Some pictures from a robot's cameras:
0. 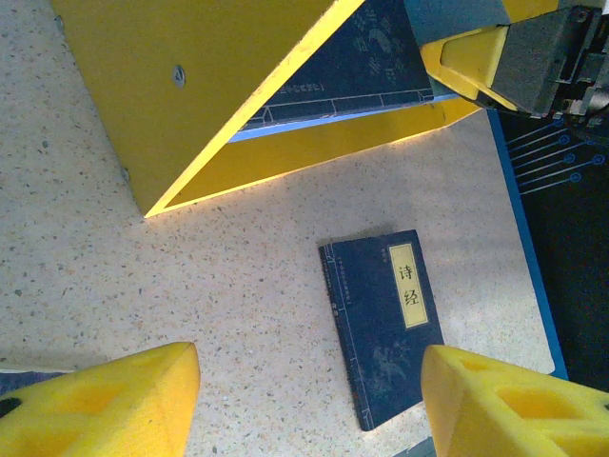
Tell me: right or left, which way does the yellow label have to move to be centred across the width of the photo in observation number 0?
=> Left
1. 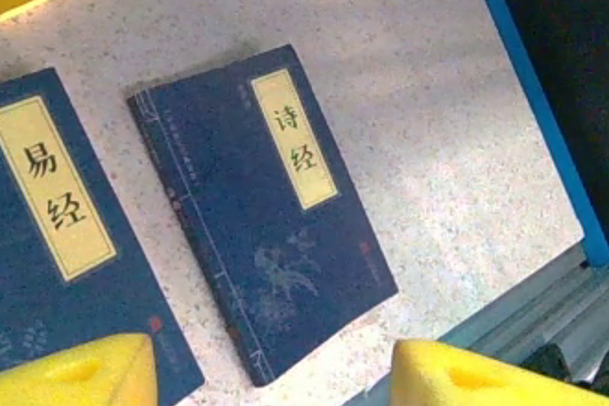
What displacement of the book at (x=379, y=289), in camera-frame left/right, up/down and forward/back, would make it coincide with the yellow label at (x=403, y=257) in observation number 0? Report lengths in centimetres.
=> Right by 3.2 centimetres; up by 3.4 centimetres; forward by 2.2 centimetres
